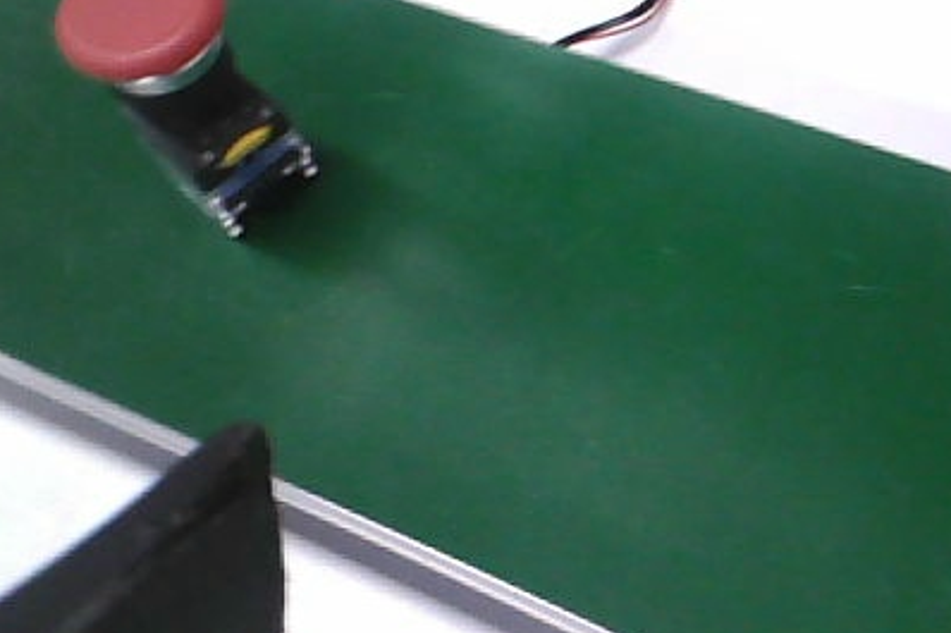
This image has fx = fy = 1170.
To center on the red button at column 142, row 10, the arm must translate left.
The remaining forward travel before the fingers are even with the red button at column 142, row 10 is 16.0 cm.
